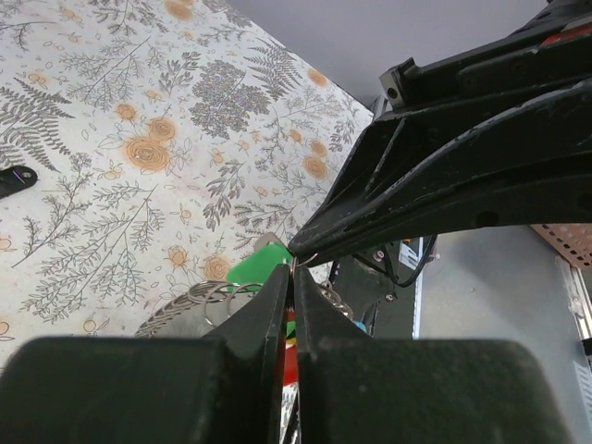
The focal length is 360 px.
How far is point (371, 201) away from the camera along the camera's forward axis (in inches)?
5.99

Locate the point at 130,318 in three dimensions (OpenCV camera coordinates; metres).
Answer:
(-0.131, 0.072, 0.279)

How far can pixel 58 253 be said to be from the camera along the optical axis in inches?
10.85

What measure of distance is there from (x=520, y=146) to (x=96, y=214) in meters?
0.310

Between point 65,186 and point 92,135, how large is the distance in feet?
0.213

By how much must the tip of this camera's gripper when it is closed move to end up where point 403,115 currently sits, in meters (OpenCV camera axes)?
(0.052, -0.070, 0.015)

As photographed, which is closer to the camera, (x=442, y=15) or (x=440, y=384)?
(x=440, y=384)

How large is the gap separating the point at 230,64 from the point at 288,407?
1.461ft

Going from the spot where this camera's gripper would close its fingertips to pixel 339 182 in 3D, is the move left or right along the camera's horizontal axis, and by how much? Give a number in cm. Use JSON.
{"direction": "right", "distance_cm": 2.4}

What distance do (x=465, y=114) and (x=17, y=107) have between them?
36.7 centimetres

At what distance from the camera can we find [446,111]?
0.481 feet

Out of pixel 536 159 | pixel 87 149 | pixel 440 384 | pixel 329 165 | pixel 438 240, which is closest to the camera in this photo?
pixel 440 384

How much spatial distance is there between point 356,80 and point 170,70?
0.372 metres

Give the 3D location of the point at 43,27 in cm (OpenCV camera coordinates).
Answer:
(-26.8, -21.0, 37.5)

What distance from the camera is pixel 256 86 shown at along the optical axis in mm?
515

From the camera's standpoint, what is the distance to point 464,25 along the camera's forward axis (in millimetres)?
584

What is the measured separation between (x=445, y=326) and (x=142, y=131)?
0.427m

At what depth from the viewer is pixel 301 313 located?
0.094 meters

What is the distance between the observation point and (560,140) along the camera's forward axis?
0.111m

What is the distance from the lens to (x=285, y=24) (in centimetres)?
63.8

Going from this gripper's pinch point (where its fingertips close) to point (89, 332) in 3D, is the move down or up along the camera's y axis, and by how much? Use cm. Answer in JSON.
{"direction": "down", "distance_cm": 5.9}

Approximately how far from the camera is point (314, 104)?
1.869ft

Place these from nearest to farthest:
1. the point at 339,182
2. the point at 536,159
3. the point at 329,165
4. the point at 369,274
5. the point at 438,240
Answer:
the point at 536,159, the point at 339,182, the point at 369,274, the point at 329,165, the point at 438,240

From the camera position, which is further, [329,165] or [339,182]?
[329,165]

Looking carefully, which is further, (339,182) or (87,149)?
(87,149)

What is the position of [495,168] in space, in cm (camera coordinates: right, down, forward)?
(6.9, -2.0, 12.6)

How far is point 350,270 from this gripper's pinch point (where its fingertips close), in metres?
0.285
